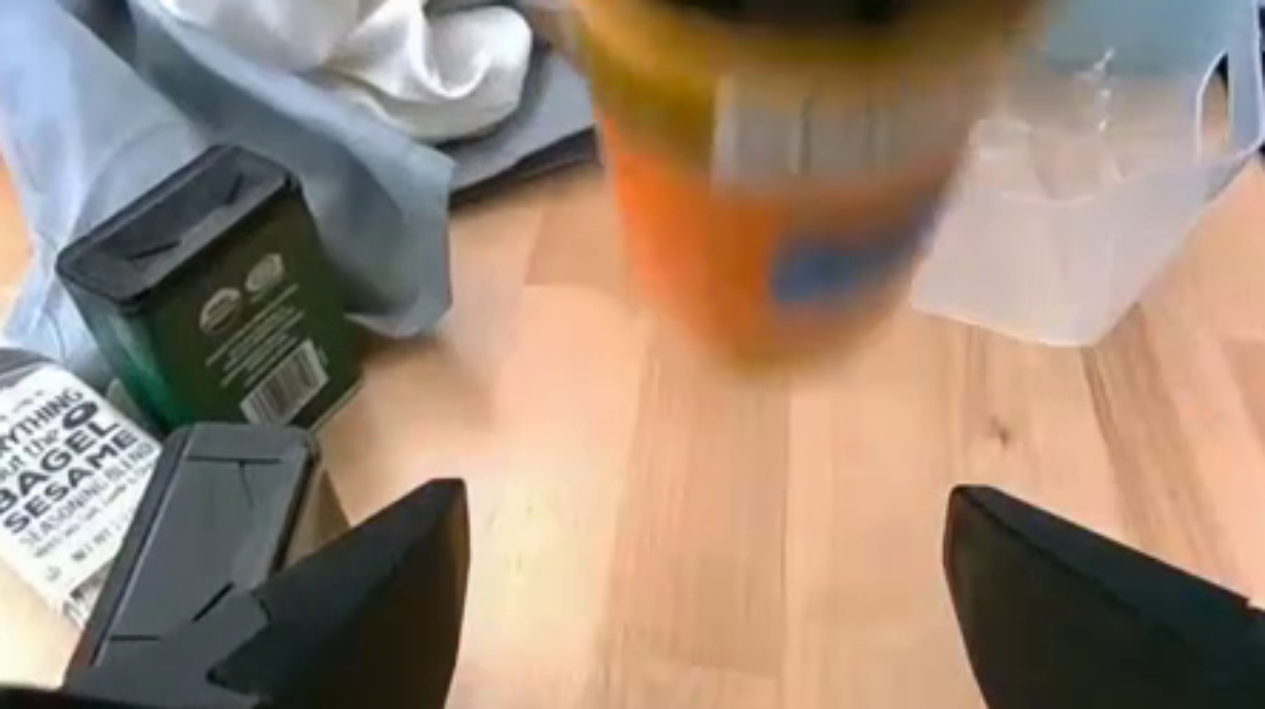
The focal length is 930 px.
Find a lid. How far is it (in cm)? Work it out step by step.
Pixel: (189, 212)
Edge pixels: (78, 292), (267, 160)
Apparent size = sqrt((267 - 78)^2 + (292 - 160)^2) = 231 px
True size ≈ 5.7 cm
Distance from the camera = focal length * true size / apparent size = 930 * 5.7 / 231 = 22.9 cm
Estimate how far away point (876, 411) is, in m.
0.287
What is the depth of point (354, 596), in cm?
7.5
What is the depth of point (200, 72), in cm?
28.8
